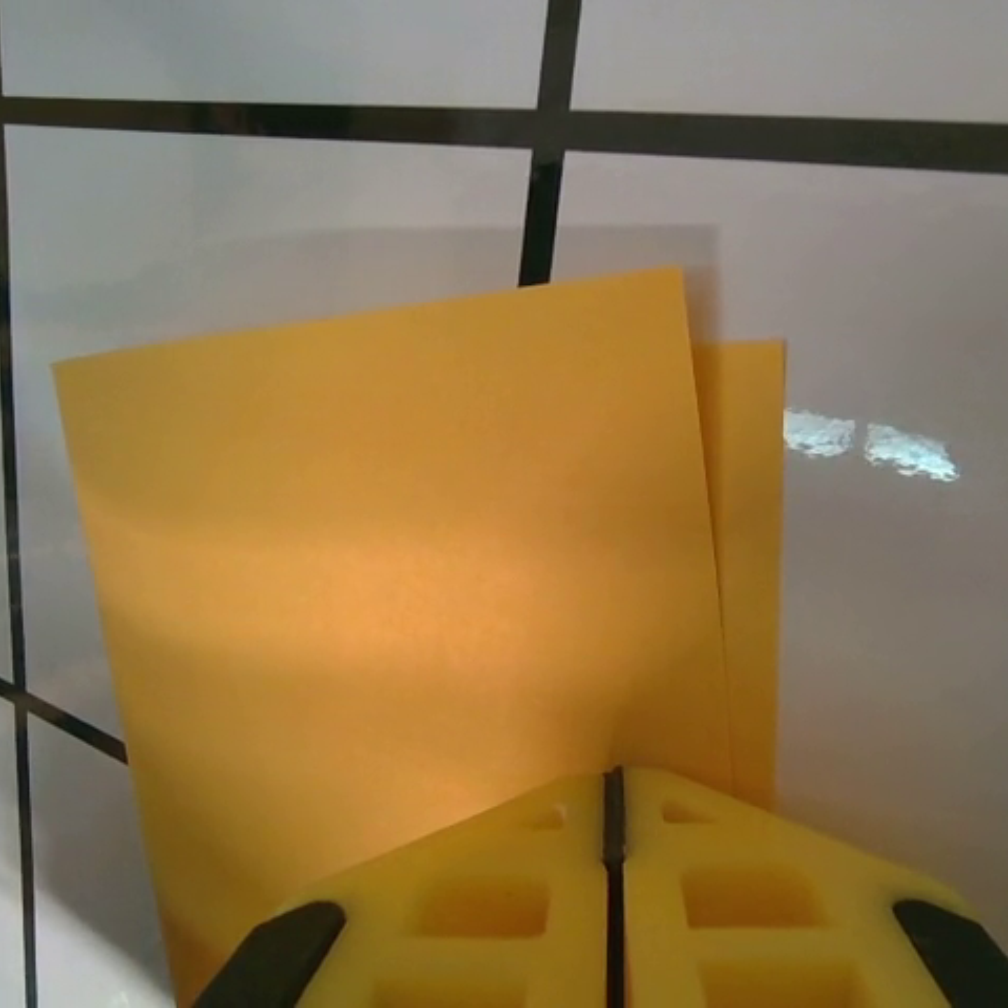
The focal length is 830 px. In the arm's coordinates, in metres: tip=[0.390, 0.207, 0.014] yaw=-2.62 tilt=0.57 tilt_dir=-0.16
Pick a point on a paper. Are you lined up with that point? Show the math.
Paper: at (740, 376)
Spot straight below the gripper: (627, 808)
Error right in the image: about 0.015 m
Error up in the image: about 0.049 m
Image right, in the arm's axes = (cos(yaw), sin(yaw)) = (cos(-2.62), sin(-2.62)) = (-0.867, -0.498)
Image up, in the arm's axes = (-sin(yaw), cos(yaw)) = (0.498, -0.867)
Move = error right * image right + error up * image up = 0.015 * (-0.867, -0.498) + 0.049 * (0.498, -0.867) = (0.011, -0.050) m
Target = tip + move = (0.390, 0.207) + (0.011, -0.050) = (0.401, 0.157) m
Distance to move = sqrt(0.011^2 + (-0.050)^2) = 0.051 m
Lined up (within 0.02 m)? 0.051 >= 0.02, so no
